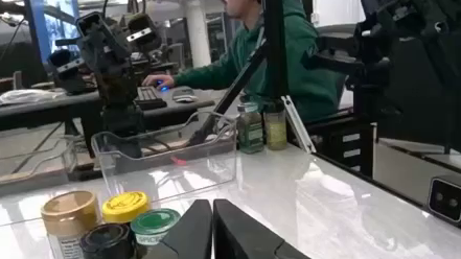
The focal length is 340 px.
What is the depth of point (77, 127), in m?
1.13
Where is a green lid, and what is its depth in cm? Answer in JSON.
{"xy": [155, 222], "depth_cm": 29.6}
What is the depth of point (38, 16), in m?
1.03
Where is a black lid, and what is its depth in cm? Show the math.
Pixel: (105, 243)
Edges: (84, 254), (133, 238)
Size in the image = √((133 - 84)² + (254 - 238)²) = 52 px
True size ≈ 4.2 cm
Distance from the camera = focal length · true size / size in the image = 340 · 4.2 / 52 = 27.5 cm
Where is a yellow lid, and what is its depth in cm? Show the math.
Pixel: (122, 206)
Edges: (103, 213), (149, 201)
Size in the image = √((149 - 103)² + (213 - 201)²) = 48 px
True size ≈ 4.6 cm
Distance from the camera = focal length · true size / size in the image = 340 · 4.6 / 48 = 32.6 cm
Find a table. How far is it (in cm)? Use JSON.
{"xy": [324, 229], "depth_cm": 44.4}
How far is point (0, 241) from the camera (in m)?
0.55
